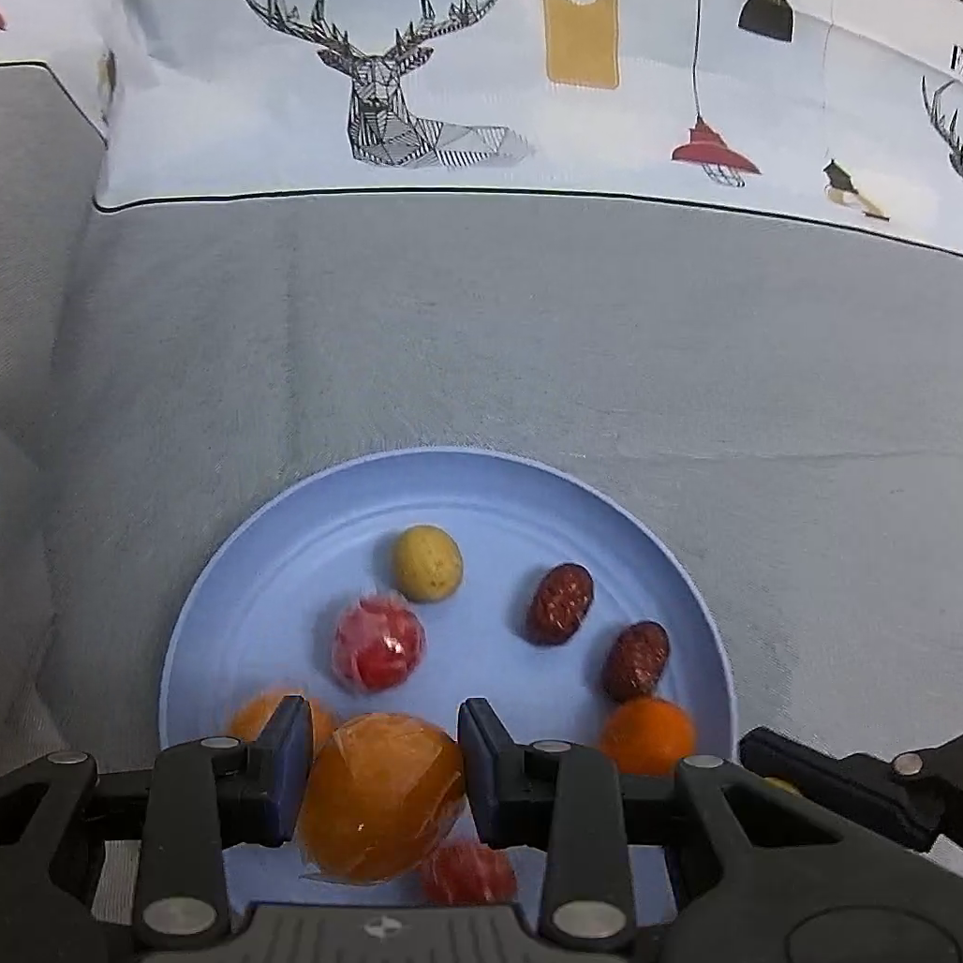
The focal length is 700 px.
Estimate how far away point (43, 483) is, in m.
0.272
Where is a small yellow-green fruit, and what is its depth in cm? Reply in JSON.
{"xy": [427, 558], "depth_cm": 24.8}
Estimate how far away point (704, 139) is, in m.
0.432
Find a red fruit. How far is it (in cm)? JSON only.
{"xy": [380, 639], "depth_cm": 22.9}
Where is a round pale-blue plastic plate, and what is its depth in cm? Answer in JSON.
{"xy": [256, 622], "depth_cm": 24.3}
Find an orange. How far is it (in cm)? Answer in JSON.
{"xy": [645, 736], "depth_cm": 21.2}
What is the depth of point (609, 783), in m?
0.090
